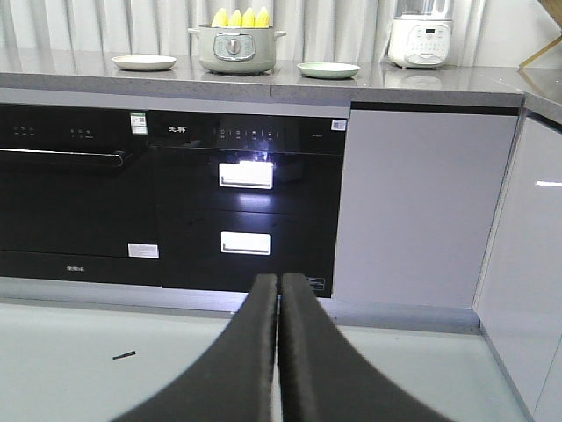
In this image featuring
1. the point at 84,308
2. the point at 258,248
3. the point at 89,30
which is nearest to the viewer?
the point at 258,248

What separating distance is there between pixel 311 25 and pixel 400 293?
3.580ft

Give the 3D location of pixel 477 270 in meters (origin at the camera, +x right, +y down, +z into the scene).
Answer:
(0.637, 0.233, 1.412)

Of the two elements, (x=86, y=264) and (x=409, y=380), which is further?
(x=86, y=264)

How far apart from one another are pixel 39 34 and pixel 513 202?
1926 millimetres

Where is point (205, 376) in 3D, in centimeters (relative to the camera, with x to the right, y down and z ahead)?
(-1.3, 3.0, 7.4)

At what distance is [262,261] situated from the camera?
146.7 cm

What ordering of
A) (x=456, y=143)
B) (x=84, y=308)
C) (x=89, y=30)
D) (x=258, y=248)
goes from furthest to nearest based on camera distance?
(x=89, y=30)
(x=84, y=308)
(x=258, y=248)
(x=456, y=143)

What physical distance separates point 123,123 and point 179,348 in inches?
28.85

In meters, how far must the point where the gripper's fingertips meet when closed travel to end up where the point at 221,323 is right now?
1.48

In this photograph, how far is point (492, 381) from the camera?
51.05 inches

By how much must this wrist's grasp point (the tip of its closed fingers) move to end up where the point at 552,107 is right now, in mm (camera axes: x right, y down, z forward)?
(641, -243, 909)

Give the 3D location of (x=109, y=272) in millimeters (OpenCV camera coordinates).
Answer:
(-600, 261, 1547)

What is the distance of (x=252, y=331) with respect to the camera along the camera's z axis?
0.09 meters

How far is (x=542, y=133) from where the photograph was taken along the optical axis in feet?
3.54

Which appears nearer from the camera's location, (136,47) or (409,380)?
(409,380)

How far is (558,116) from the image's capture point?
1.00 metres

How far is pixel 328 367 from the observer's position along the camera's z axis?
0.07 metres

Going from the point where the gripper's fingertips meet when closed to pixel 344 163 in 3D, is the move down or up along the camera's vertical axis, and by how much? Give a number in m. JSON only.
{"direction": "up", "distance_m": 0.132}

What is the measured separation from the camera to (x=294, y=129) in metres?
1.27

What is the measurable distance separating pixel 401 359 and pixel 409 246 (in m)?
0.35

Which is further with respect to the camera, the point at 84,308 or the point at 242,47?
the point at 84,308

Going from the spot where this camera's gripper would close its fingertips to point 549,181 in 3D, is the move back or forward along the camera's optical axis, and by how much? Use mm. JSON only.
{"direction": "forward", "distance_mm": 916}

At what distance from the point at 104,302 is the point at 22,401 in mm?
456

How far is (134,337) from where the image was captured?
1455 mm

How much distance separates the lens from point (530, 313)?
109.5 cm

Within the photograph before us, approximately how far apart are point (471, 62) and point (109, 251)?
1.54 metres
